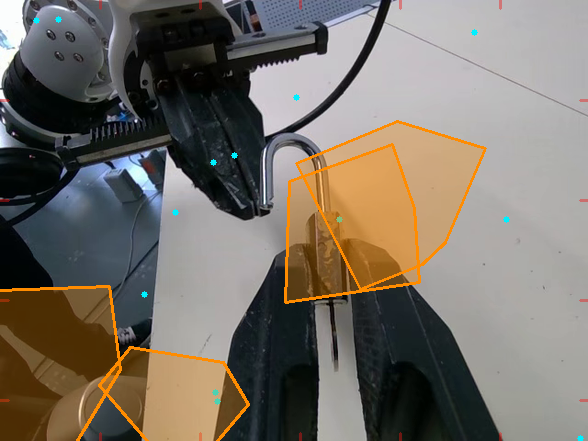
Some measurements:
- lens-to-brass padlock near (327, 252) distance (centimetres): 9
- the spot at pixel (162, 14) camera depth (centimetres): 13
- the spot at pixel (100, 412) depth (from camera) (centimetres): 38
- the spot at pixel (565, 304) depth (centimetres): 19
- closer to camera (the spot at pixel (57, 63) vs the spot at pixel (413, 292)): spot at pixel (413, 292)
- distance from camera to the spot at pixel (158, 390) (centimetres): 24
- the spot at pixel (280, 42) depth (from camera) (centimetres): 14
